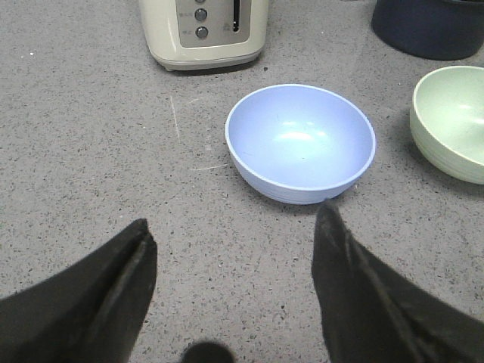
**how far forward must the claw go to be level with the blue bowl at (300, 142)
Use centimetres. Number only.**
27.4

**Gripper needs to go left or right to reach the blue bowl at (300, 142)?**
right

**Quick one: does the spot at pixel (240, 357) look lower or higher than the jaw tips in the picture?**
lower

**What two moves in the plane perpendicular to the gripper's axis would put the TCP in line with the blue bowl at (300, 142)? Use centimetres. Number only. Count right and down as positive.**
[6.5, 4.1]

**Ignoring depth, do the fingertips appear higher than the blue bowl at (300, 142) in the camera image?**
no

